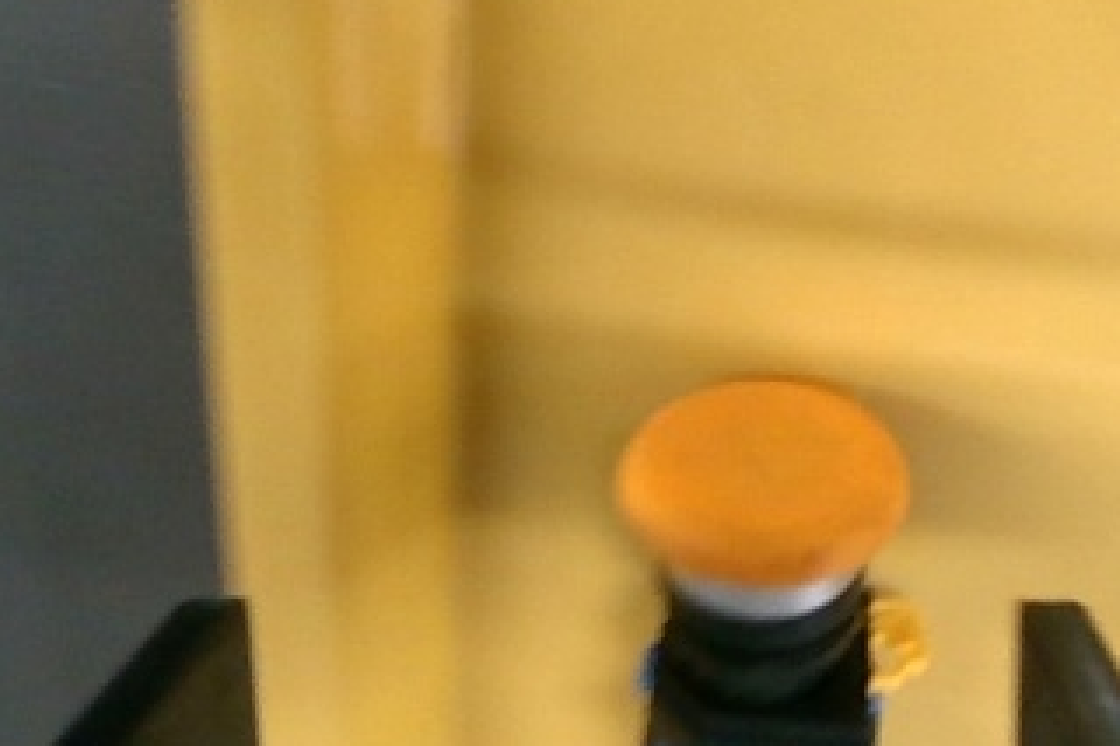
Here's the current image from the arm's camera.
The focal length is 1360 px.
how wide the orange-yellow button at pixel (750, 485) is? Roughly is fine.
4 cm
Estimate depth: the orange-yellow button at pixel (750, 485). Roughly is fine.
18 cm
